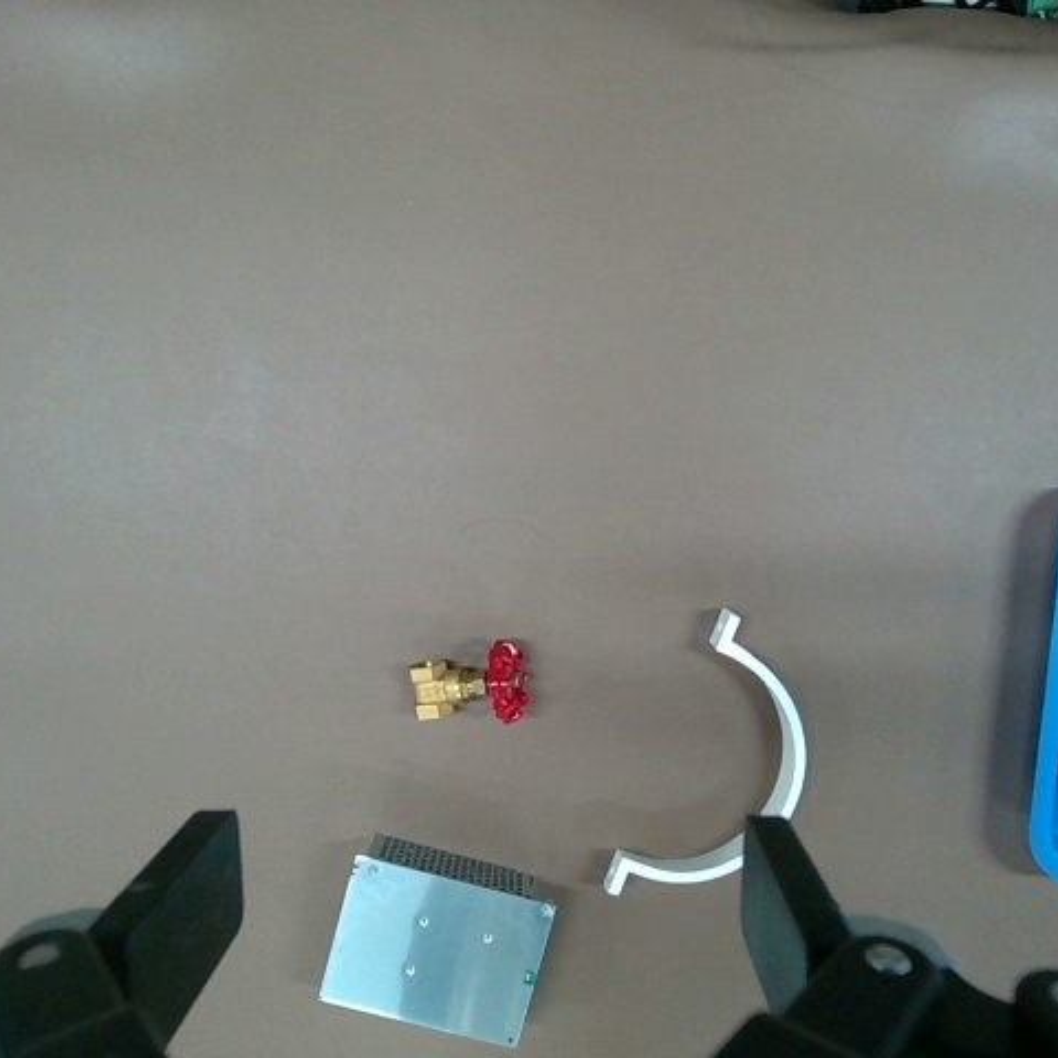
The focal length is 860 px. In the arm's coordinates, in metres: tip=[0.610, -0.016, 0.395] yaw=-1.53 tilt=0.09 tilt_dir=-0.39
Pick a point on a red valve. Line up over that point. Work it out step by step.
Red valve: pixel (505, 677)
Spot straight below the gripper: (509, 627)
Offset right in the picture ~ -0.002 m
Offset up in the picture ~ -0.026 m
Picture right, in the arm's axes = (cos(yaw), sin(yaw)) = (cos(-1.53), sin(-1.53)) = (0.041, -0.999)
Picture up, in the arm's axes = (-sin(yaw), cos(yaw)) = (0.999, 0.041)
Move = offset right * picture right + offset up * picture up = -0.002 * (0.041, -0.999) + (-0.026) * (0.999, 0.041) = (-0.026, 0.001) m
New position = tip + move = (0.610, -0.016) + (-0.026, 0.001) = (0.584, -0.015) m
Length of the move = sqrt((-0.026)**2 + 0.001**2) = 0.026 m
Already lined up (within 0.02 m)? 0.026 >= 0.02, so no
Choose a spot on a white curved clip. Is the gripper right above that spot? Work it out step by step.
White curved clip: pixel (721, 860)
Spot straight below the gripper: (509, 627)
Offset right in the picture ~ 0.135 m
Offset up in the picture ~ -0.154 m
Picture right, in the arm's axes = (cos(yaw), sin(yaw)) = (cos(-1.53), sin(-1.53)) = (0.041, -0.999)
Picture up, in the arm's axes = (-sin(yaw), cos(yaw)) = (0.999, 0.041)
Move = offset right * picture right + offset up * picture up = 0.135 * (0.041, -0.999) + (-0.154) * (0.999, 0.041) = (-0.148, -0.141) m
New position = tip + move = (0.610, -0.016) + (-0.148, -0.141) = (0.462, -0.157) m
Length of the move = sqrt((-0.148)**2 + (-0.141)**2) = 0.204 m
Lined up (within 0.02 m)? 0.204 >= 0.02, so no
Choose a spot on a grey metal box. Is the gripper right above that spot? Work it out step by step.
Grey metal box: pixel (441, 931)
Spot straight below the gripper: (509, 627)
Offset right in the picture ~ -0.046 m
Offset up in the picture ~ -0.186 m
Picture right, in the arm's axes = (cos(yaw), sin(yaw)) = (cos(-1.53), sin(-1.53)) = (0.041, -0.999)
Picture up, in the arm's axes = (-sin(yaw), cos(yaw)) = (0.999, 0.041)
Move = offset right * picture right + offset up * picture up = -0.046 * (0.041, -0.999) + (-0.186) * (0.999, 0.041) = (-0.188, 0.038) m
New position = tip + move = (0.610, -0.016) + (-0.188, 0.038) = (0.422, 0.022) m
Length of the move = sqrt((-0.188)**2 + 0.038**2) = 0.192 m
Lined up (within 0.02 m)? 0.192 >= 0.02, so no
